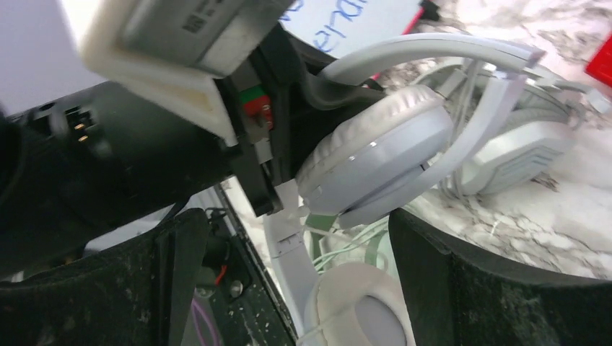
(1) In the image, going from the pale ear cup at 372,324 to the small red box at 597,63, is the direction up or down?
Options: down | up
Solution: up
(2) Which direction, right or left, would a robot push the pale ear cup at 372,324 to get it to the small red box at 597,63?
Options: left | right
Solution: right
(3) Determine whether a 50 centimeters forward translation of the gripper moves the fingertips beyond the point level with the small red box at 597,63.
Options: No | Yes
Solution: Yes
